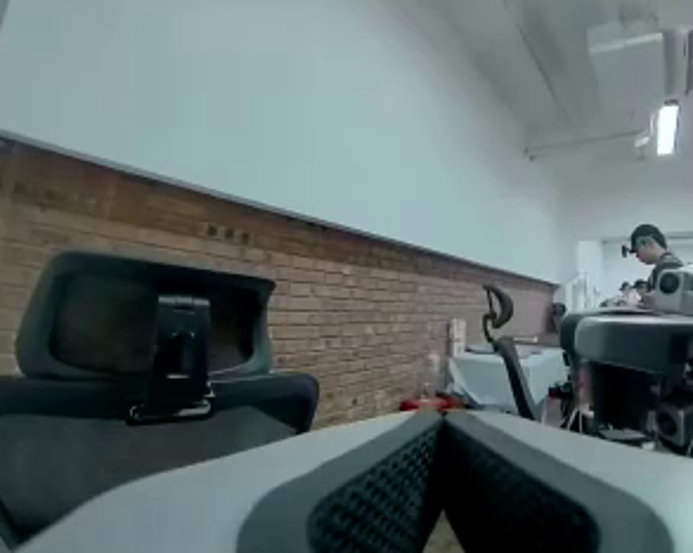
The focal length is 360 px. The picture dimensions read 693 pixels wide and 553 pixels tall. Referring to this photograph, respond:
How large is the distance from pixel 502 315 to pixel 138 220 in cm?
141.9

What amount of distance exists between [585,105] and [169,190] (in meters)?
3.707

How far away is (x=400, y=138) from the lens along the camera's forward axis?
1900 millimetres

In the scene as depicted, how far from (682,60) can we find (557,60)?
3.668 ft

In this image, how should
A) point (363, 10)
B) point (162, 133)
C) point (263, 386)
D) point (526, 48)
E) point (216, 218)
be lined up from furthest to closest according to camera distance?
point (526, 48)
point (363, 10)
point (216, 218)
point (162, 133)
point (263, 386)

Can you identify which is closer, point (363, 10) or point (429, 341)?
point (363, 10)

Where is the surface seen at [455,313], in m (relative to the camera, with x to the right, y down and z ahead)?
(0.788, 0.282, 2.550)

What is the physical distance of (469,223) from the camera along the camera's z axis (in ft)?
8.079

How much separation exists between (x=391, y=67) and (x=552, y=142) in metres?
2.478

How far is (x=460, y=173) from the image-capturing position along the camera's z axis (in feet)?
7.756

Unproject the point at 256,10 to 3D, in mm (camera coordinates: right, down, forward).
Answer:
(-410, -1031, 1224)

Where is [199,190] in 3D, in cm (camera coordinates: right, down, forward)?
(-50.6, -28.2, 120.7)

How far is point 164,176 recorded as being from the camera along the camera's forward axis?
1.102m

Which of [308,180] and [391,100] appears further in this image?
[391,100]

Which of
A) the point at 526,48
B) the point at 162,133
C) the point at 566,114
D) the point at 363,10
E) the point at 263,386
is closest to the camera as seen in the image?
the point at 263,386

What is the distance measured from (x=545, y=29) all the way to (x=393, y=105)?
5.285 feet

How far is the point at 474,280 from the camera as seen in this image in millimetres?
2751

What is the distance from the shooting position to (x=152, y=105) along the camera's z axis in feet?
3.400

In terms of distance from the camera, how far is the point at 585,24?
1.933m

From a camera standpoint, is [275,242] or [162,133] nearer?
[162,133]

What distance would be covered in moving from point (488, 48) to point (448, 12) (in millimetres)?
493

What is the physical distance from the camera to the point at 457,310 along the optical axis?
2565 millimetres

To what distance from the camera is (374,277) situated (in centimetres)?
193.1
